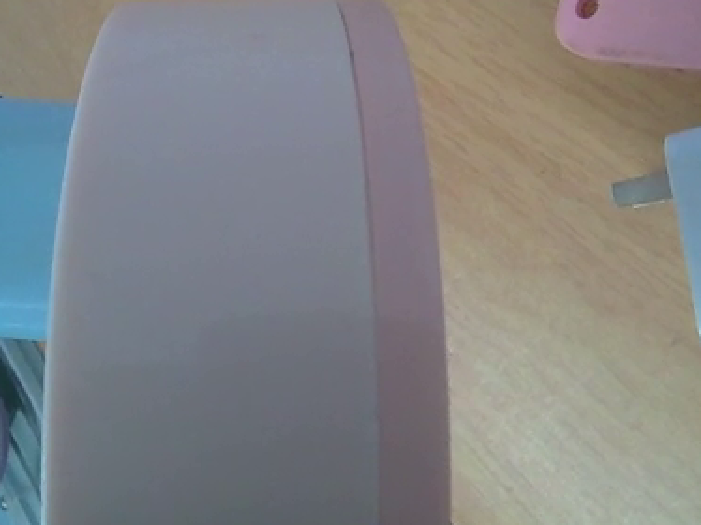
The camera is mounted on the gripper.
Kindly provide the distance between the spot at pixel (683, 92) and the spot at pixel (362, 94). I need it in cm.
distance from the spot at pixel (683, 92) to the spot at pixel (362, 94) is roughly 15.3 cm
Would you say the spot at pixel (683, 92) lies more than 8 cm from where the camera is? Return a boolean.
true
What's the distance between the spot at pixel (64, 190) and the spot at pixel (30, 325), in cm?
The straight-line distance between the spot at pixel (64, 190) and the spot at pixel (30, 325) is 1.9 cm.
